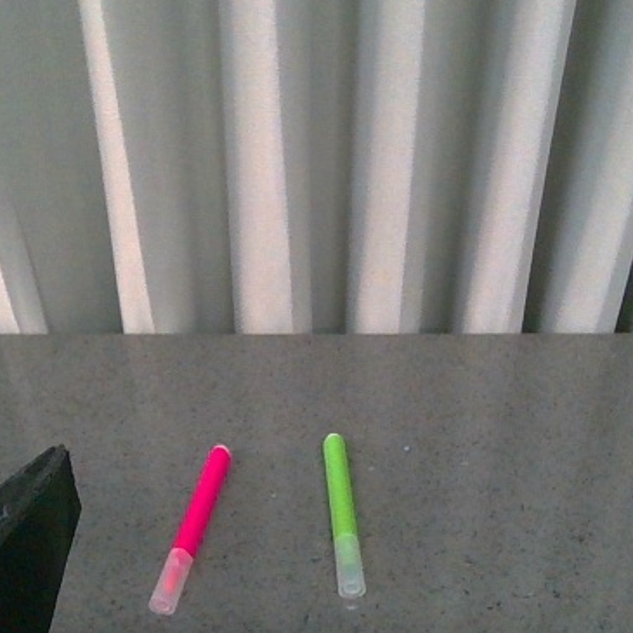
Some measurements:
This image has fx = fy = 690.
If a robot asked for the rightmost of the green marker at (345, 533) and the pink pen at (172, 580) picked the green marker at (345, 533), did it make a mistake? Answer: no
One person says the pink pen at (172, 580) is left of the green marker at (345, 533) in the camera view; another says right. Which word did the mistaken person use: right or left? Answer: right
